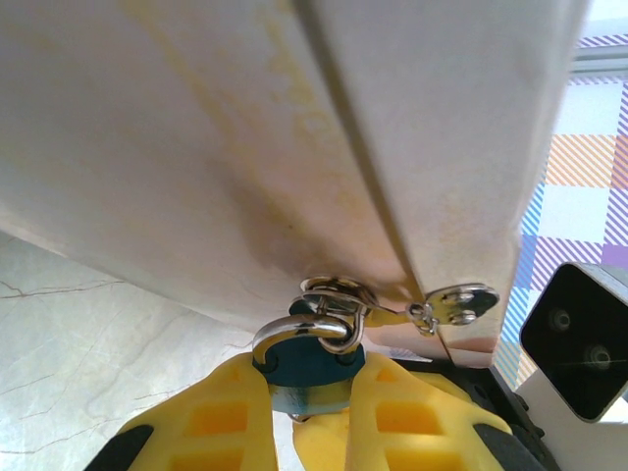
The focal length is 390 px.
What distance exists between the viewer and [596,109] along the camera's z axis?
624mm

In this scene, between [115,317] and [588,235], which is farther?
[588,235]

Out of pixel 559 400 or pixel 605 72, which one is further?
pixel 605 72

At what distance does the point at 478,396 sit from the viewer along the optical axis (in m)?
0.147

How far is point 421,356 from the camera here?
14.9 cm

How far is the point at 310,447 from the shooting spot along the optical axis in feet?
0.387

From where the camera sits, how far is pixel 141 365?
0.151m

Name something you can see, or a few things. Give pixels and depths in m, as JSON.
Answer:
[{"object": "small blue padlock", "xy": [312, 363], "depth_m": 0.085}]

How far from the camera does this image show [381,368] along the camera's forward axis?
3.26 inches

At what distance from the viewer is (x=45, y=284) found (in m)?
0.114

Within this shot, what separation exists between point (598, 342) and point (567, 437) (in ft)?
0.145

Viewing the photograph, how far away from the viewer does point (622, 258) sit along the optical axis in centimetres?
57.1

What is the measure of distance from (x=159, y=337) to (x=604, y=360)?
16.0 centimetres

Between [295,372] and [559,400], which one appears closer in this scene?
[295,372]

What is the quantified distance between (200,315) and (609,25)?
2.366ft

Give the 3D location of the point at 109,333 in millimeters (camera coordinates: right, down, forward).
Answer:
(-71, 34, 136)

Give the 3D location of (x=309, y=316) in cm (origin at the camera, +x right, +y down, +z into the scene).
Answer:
(0.0, 1.6, 7.6)

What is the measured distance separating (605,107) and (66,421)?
2.612 feet
